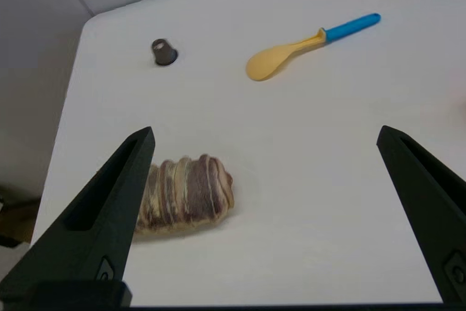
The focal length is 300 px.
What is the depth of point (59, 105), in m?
0.691
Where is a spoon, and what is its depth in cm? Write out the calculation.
Position in the image: (264, 61)
Edge pixels: (246, 73), (351, 21)
Size in pixels = sqrt((351 - 246)**2 + (73 - 21)**2) = 117 px
Actual size ~ 14.2 cm
Distance from the camera = focal length * actual size / size in pixels = 300 * 14.2 / 117 = 36.4 cm
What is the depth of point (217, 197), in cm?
25.8
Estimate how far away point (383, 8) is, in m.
0.372
